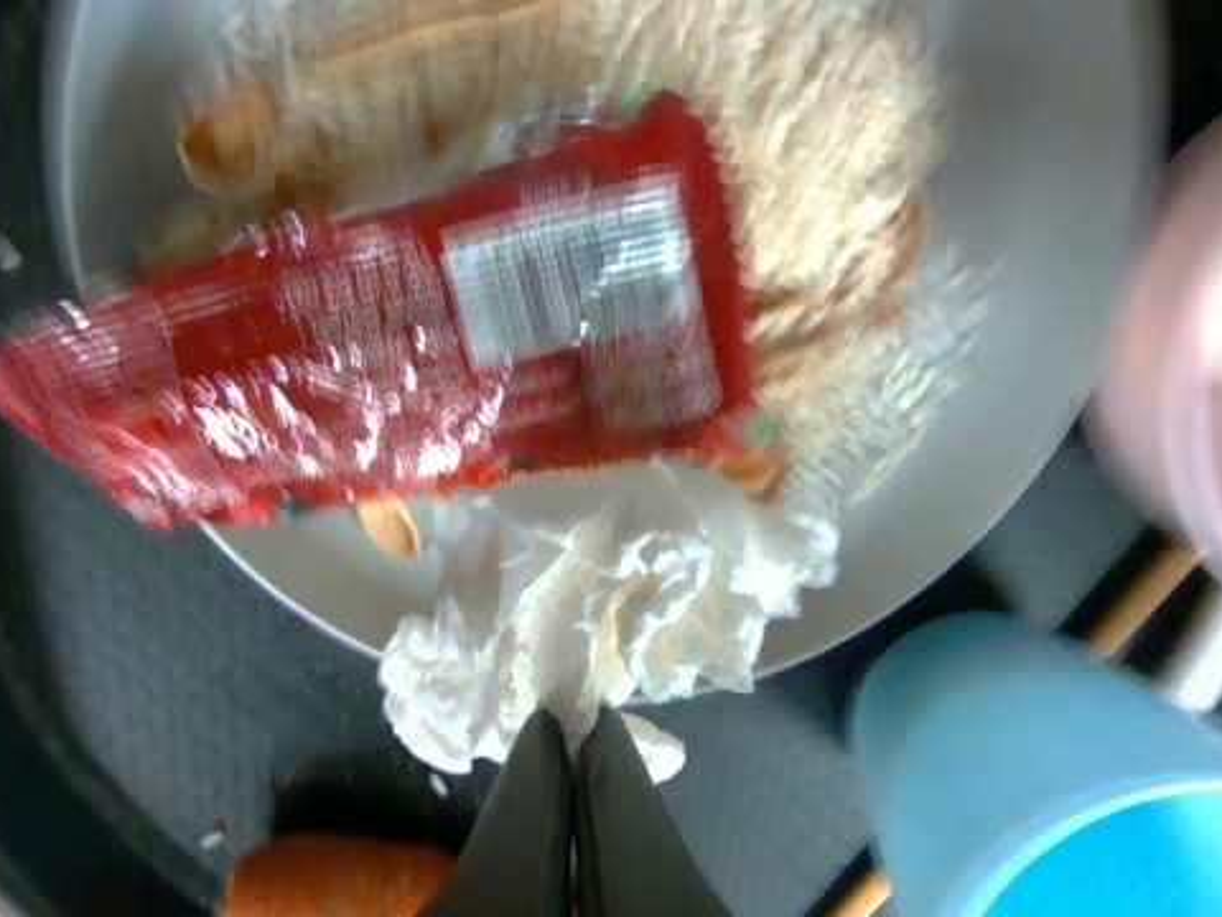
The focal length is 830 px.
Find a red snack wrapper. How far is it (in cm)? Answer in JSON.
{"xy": [482, 334], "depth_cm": 11.3}
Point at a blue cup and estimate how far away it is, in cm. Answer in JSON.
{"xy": [1075, 803], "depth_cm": 12.1}
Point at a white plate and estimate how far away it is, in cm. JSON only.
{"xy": [1042, 189], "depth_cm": 15.9}
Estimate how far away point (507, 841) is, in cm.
6.4
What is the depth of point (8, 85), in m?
0.14
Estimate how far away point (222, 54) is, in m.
0.14
